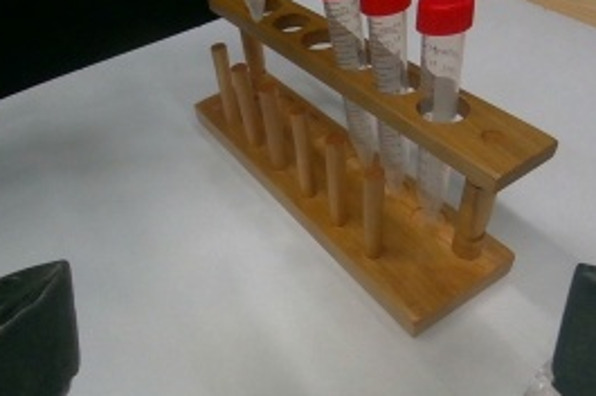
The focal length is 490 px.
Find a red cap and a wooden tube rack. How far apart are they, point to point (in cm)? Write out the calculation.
Red cap: at (446, 5), depth ≈ 18.1 cm
Wooden tube rack: at (421, 264), depth ≈ 25.0 cm
Offset in the image plane ≈ 9.9 cm
Depth offset = 25.0 - 18.1 = 6.9 cm
Distance = sqrt(offset in the image plane^2 + depth offset^2) = sqrt(9.9^2 + 6.9^2) = 12.1 cm
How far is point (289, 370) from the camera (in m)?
0.238
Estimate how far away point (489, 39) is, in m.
0.404
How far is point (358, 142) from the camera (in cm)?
28.5
